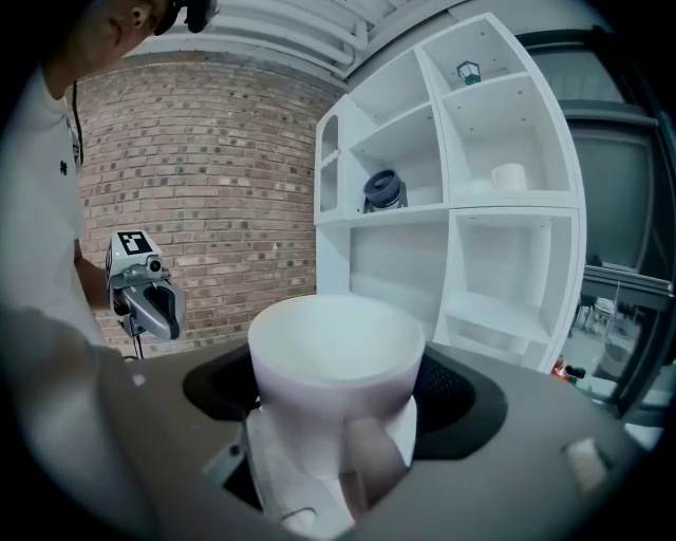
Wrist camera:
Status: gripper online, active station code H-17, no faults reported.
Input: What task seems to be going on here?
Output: Moving a cup with a gripper
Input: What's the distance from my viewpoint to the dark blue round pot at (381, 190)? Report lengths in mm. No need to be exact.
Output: 537 mm
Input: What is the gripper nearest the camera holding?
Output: It is holding a pale cup with a handle.
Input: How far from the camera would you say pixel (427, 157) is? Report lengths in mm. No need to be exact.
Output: 556 mm
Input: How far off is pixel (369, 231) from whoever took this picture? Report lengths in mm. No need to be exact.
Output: 946 mm
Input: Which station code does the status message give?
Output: The active station code is H-17.
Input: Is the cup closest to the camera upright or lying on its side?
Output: The cup closest to the camera is upright.
